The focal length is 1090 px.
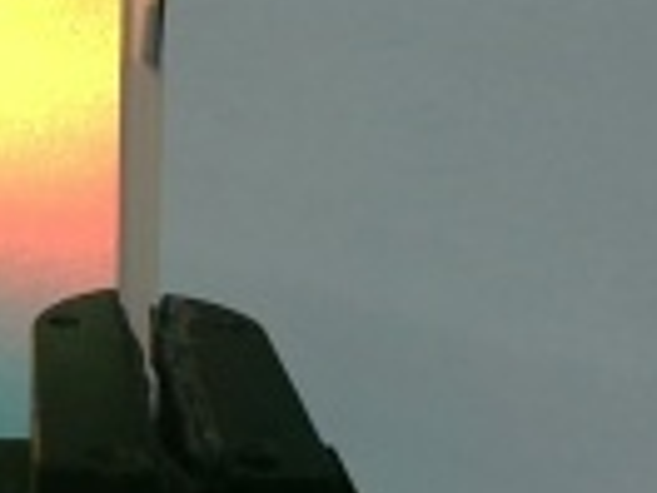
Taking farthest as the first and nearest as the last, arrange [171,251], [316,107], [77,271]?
[316,107] > [171,251] > [77,271]

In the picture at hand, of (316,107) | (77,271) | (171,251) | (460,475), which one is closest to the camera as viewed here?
(77,271)

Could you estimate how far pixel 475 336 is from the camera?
272 millimetres

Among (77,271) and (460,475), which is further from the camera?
(460,475)

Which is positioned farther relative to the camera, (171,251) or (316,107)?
(316,107)

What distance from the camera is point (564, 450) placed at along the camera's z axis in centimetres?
25.1

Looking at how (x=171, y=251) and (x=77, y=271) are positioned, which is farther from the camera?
(x=171, y=251)

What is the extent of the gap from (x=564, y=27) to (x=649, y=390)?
0.461ft

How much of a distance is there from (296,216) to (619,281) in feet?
0.26

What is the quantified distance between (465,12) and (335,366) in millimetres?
152

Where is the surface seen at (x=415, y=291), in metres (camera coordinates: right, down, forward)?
(0.020, 0.011, 0.281)

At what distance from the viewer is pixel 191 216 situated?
29.5cm

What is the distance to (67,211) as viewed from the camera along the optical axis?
94 millimetres

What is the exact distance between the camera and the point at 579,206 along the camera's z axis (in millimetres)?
308

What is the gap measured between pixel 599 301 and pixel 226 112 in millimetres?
116

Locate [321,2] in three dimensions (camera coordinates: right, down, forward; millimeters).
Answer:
(-4, -80, 371)

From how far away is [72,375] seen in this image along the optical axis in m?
0.08

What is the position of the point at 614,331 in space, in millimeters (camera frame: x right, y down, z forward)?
(64, 20, 277)

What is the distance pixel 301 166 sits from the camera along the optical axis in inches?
12.28

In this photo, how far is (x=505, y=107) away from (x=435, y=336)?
3.62 inches

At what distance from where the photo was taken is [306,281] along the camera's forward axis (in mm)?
281

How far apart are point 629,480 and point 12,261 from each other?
18.5cm

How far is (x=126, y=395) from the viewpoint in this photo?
0.08 m
